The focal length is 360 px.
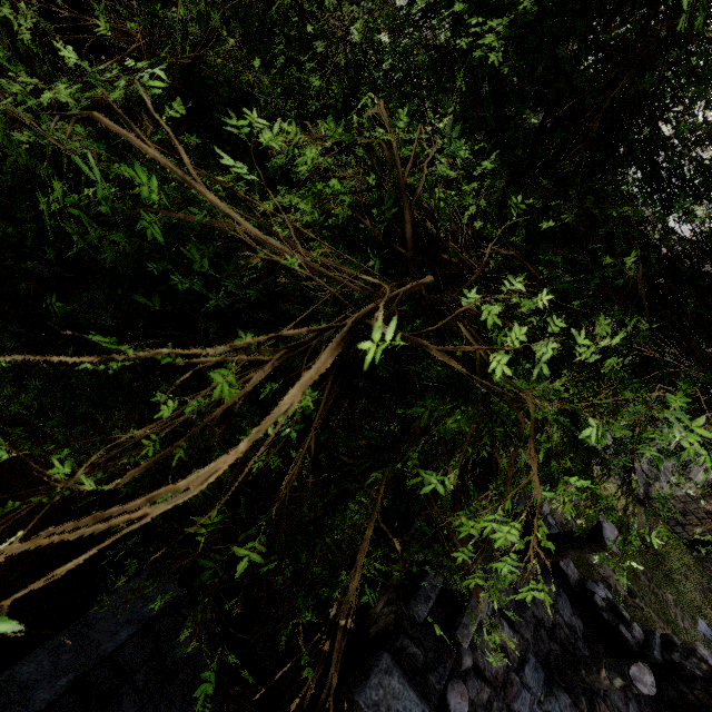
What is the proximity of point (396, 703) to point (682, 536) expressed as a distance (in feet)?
83.2

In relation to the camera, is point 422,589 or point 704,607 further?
point 704,607

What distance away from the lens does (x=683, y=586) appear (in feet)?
57.7

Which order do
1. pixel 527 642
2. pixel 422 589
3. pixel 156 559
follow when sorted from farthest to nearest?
pixel 527 642
pixel 422 589
pixel 156 559

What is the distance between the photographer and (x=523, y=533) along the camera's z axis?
11531 mm

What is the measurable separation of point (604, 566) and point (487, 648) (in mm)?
10208

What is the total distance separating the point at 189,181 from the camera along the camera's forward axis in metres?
0.93

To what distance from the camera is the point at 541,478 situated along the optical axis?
5820 millimetres

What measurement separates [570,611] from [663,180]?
1230 cm

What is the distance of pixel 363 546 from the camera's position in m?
1.09

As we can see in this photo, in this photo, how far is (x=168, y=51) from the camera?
12.0ft

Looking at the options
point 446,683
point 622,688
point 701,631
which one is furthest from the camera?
point 701,631

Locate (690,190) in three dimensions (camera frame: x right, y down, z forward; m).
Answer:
(3.82, -1.89, 4.07)

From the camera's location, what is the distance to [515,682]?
8.77 m

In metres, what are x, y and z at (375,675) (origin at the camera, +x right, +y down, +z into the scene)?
(0.17, 2.79, 3.11)

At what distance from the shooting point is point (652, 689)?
7.93m

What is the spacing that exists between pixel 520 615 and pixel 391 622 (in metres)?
8.56

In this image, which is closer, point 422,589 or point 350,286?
point 350,286

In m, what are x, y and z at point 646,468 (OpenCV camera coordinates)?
(16.80, 6.52, 20.56)

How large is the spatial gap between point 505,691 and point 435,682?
7.45 meters

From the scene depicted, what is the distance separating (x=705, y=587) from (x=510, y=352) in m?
27.1

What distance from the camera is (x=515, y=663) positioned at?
29.6 ft

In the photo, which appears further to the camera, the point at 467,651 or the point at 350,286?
the point at 467,651
